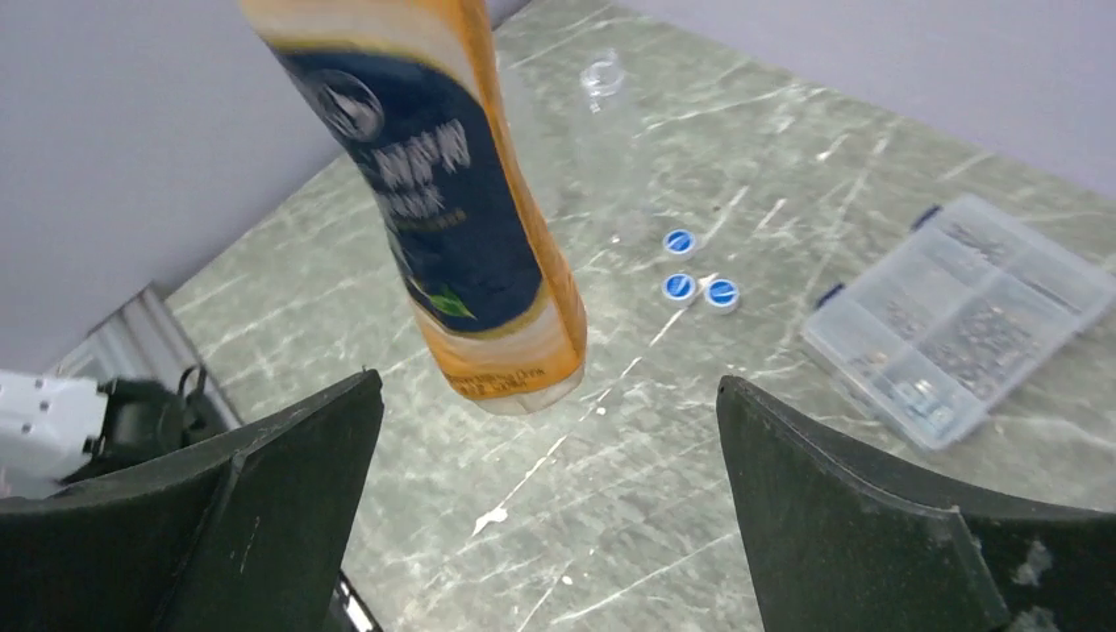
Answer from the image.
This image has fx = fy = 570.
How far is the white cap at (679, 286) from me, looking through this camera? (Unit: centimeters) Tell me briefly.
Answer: The distance between the lens and the white cap at (679, 286) is 54.8 cm.
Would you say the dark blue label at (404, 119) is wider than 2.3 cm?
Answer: Yes
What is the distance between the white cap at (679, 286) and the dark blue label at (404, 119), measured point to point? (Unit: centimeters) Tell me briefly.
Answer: Straight-line distance, the white cap at (679, 286) to the dark blue label at (404, 119): 42.7 cm.
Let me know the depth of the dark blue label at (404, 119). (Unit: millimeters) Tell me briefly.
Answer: The estimated depth of the dark blue label at (404, 119) from the camera is 150 mm.
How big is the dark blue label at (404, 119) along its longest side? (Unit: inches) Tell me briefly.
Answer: End to end, the dark blue label at (404, 119) spans about 3.8 in.
